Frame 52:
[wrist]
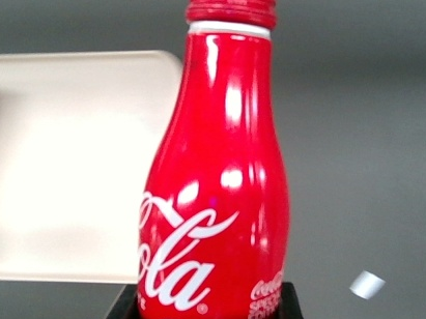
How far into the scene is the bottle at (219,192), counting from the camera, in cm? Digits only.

11.5

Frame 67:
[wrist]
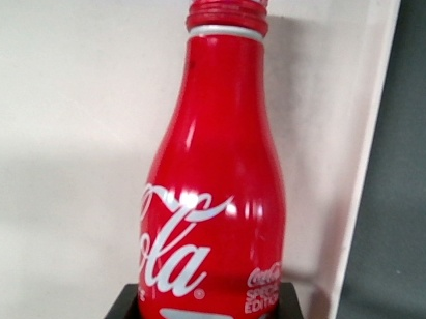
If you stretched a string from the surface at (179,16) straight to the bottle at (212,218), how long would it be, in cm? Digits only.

10.4

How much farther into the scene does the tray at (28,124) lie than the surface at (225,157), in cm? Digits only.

7.5

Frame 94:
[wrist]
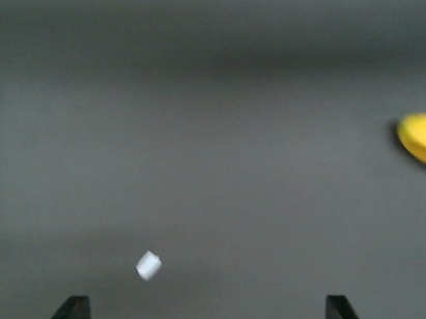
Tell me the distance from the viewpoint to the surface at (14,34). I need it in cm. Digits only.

49.2

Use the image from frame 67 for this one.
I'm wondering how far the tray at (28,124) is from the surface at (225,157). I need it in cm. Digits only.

12.0

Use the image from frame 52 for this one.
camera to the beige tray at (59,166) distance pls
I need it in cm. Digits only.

45.9

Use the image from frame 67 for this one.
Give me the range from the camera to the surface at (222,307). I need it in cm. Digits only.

11.9

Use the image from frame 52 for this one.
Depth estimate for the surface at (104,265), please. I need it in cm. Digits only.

45.2

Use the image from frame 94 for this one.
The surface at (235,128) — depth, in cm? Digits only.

48.3

